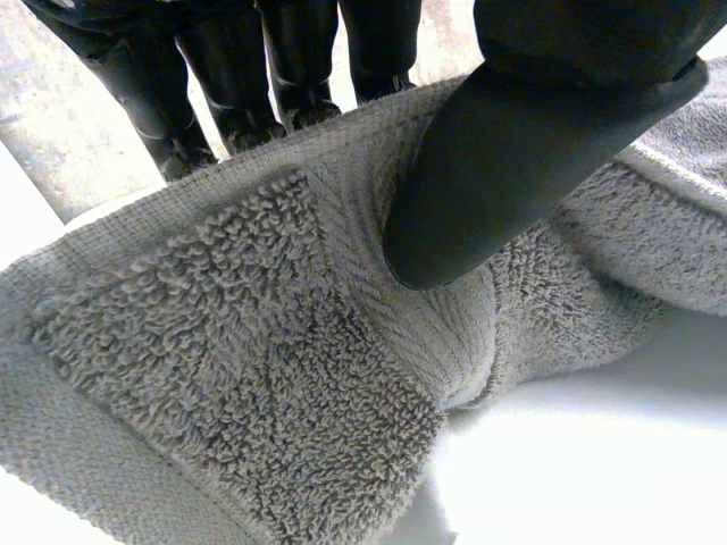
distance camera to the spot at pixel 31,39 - 0.52 m
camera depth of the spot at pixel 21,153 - 0.57 m
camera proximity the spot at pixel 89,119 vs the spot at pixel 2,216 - the spot at pixel 2,216
